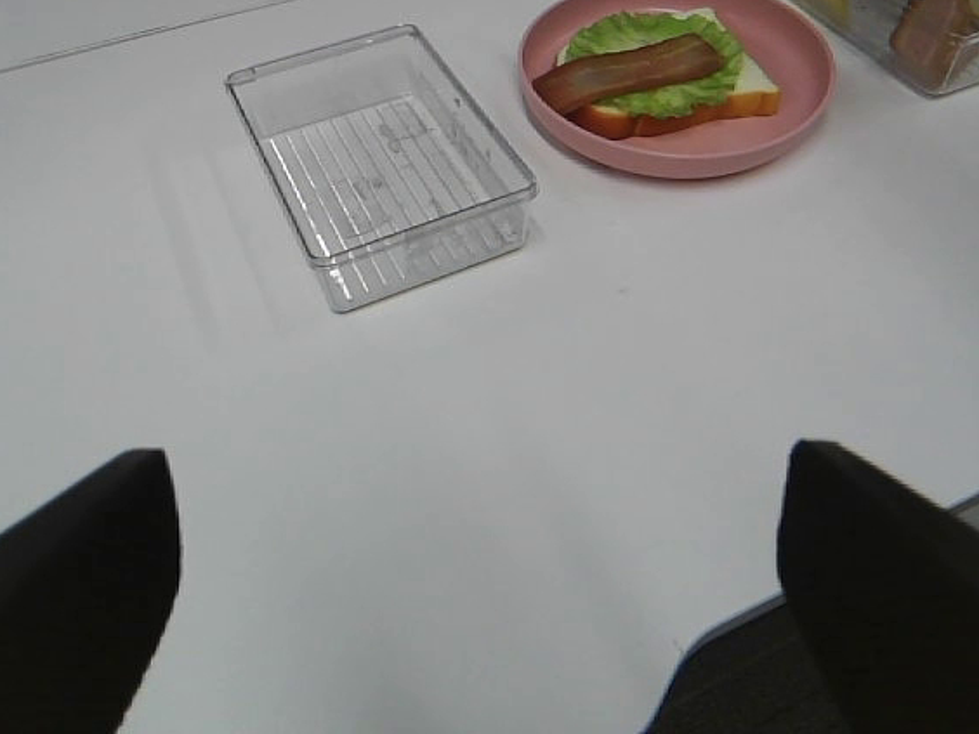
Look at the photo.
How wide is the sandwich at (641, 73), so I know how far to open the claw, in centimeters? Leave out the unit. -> 15.2
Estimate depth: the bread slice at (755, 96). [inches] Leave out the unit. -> 22.1
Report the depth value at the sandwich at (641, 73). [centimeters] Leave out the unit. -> 56.2
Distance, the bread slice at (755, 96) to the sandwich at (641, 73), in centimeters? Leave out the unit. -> 7.6
